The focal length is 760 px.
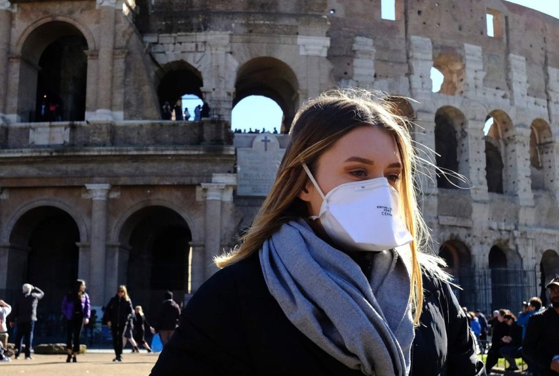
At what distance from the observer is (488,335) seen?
1932cm

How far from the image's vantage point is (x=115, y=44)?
19.0 meters

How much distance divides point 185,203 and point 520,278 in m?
12.0

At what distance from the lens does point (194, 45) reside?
69.7ft

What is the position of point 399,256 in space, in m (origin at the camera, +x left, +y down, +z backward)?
(-0.29, 0.17, -1.90)

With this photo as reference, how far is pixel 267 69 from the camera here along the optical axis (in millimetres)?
23122

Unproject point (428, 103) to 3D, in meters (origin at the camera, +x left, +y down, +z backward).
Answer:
(-4.85, -2.76, -24.89)

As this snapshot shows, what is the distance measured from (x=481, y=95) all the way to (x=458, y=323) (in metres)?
25.2

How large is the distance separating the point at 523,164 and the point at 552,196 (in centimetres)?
173

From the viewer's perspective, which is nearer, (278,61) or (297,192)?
(297,192)

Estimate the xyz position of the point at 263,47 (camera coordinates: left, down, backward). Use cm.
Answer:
(47, -397, -2133)

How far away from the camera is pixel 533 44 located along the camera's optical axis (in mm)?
28199

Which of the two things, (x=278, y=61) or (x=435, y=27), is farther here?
(x=435, y=27)

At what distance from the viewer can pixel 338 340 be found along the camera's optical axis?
5.37 ft

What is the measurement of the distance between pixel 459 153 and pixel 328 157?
25.0 metres

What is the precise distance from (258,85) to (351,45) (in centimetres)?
331

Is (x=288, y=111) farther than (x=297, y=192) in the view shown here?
Yes

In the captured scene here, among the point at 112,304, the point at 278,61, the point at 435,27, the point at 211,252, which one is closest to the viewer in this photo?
the point at 112,304

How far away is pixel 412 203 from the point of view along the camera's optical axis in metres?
2.04

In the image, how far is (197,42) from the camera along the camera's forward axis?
2126 cm

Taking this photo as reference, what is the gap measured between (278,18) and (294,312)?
2044 cm

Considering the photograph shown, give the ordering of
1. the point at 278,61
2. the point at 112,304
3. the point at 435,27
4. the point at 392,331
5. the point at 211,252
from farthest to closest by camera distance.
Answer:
the point at 435,27 > the point at 278,61 > the point at 211,252 > the point at 112,304 > the point at 392,331

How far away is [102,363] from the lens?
13.4 metres
